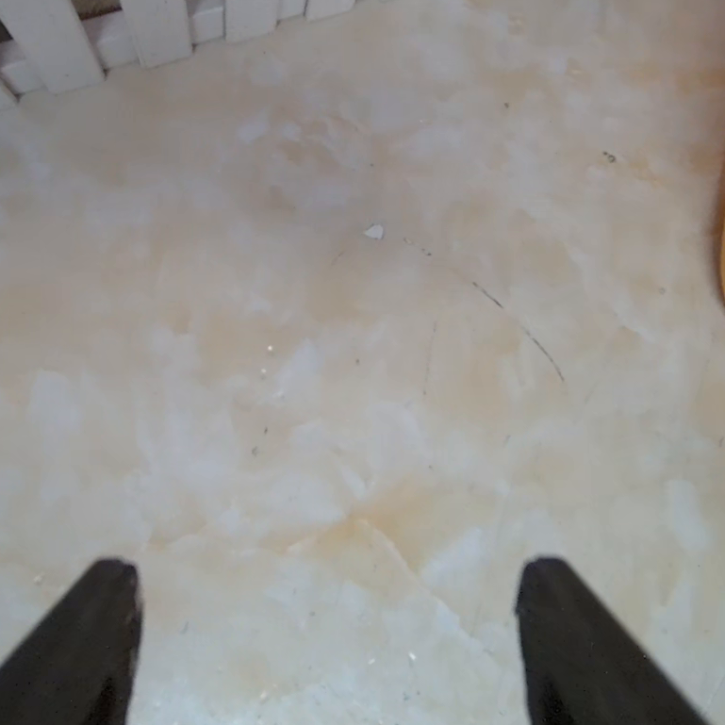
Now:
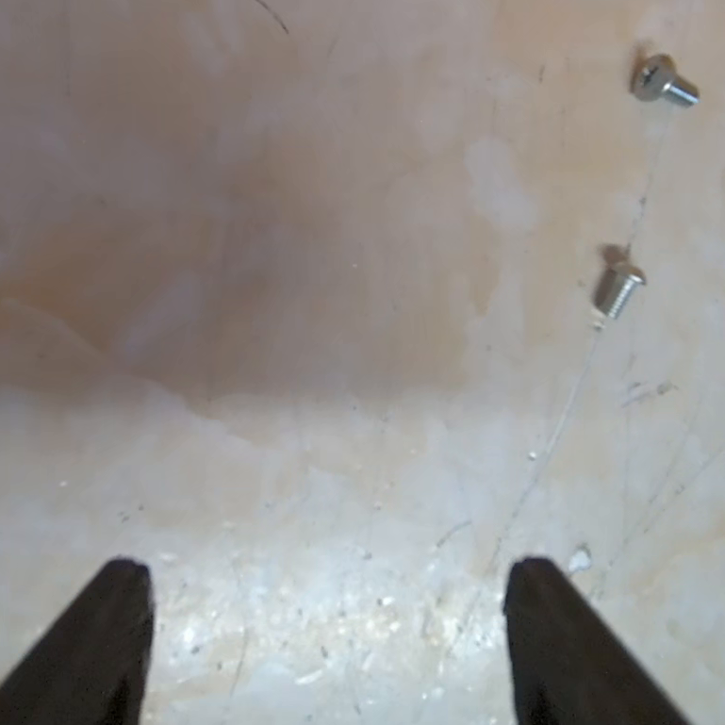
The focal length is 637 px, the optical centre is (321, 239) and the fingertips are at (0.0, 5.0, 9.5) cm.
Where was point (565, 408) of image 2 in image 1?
[712, 691]
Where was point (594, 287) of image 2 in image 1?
out of view
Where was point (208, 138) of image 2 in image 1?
[503, 439]
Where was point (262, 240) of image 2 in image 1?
[526, 518]
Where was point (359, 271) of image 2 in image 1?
[585, 554]
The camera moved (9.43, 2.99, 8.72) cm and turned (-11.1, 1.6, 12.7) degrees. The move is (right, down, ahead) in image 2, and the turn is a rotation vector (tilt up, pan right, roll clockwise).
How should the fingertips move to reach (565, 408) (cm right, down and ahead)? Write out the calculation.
In image 1: (712, 691)
Lens distortion: small
Without the rotation = (712, 691) rotated by (11.1, -1.6, -12.7) degrees = (720, 441)
Shift in x = 720 - 565 = 155 px
Pixels from centre = 720 - 321 = 399 px
Depth = (focal length * move right - pixels from centre * move ahead) / shift = (637 * 9.43 - 399 * 8.72) / 155 = (6006.91 - 3479.28) / 155 = 2527.63 / 155 = 16.3 cm
Right of the camera: about 6.2 cm
Down from the camera: about 4.1 cm
From the fingertips = (right, down, depth) - fingertips = (6.2, 4.1, 16.3) - (0.0, 5.0, 9.5) = (6.2, -0.9, 6.8) cm
Between the fingers? no
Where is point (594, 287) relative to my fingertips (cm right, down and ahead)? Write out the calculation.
In image 1: out of view, so can't triangulate
Depth: about 16.6 cm
Right of the camera = (x - centre x) * depth / focal length = (594 - 321) * 16.6 / 637 = 7.1 cm
Down from the camera = (y - centre y) * depth / focal length = (287 - 239) * 16.6 / 637 = 1.3 cm
From the fingertips = (right, down, depth) - fingertips = (7.1, 1.3, 16.6) - (0.0, 5.0, 9.5) = (7.1, -3.7, 7.1) cm
Between the fingers? no
